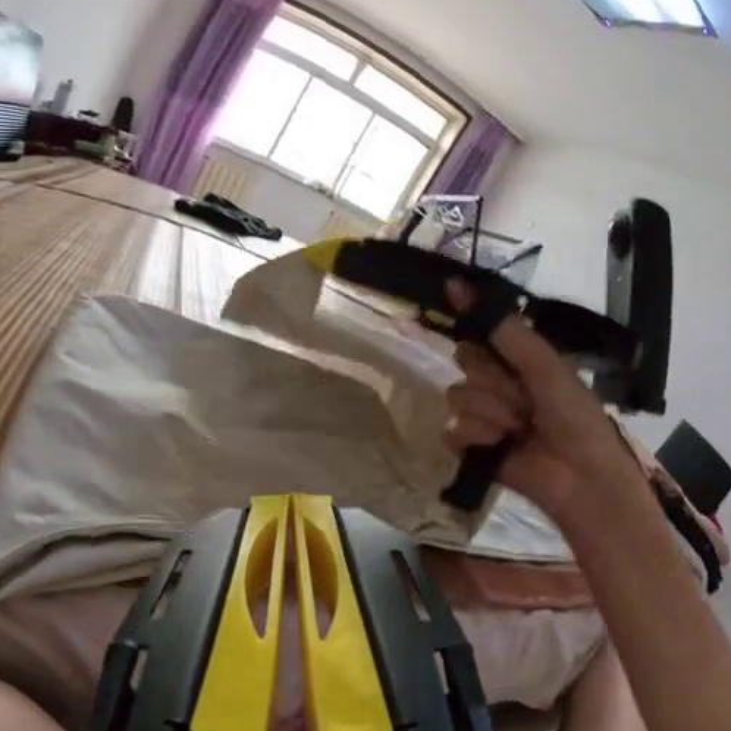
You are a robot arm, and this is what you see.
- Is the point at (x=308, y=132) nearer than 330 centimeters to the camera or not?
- no
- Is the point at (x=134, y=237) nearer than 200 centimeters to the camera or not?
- yes
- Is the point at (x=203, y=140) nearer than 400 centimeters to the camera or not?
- no
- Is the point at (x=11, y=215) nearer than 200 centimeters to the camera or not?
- yes
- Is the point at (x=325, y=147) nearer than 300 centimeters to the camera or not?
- no
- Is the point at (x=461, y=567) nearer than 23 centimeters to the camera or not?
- no
